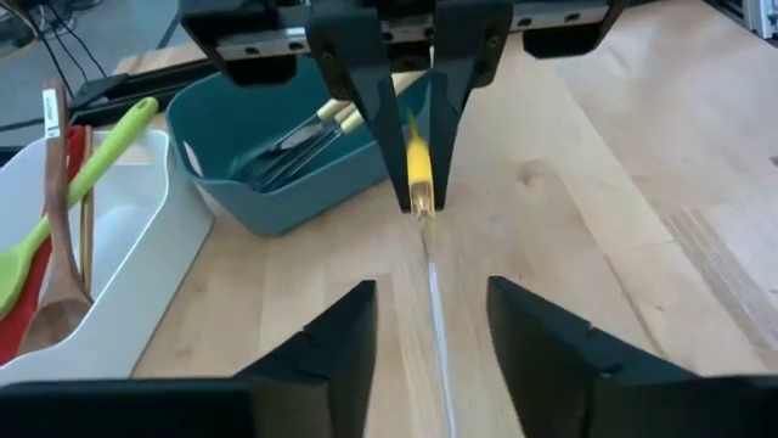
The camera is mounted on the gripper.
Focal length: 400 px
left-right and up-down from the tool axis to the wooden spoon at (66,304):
left by 22.3 cm, down by 8.1 cm
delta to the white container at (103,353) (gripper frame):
left by 18.6 cm, down by 10.0 cm, forward by 9.8 cm
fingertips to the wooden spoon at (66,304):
26.8 cm
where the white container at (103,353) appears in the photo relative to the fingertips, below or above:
below
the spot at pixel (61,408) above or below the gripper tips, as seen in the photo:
below
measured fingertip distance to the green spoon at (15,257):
31.4 cm
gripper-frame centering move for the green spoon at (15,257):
left by 27.1 cm, down by 5.9 cm
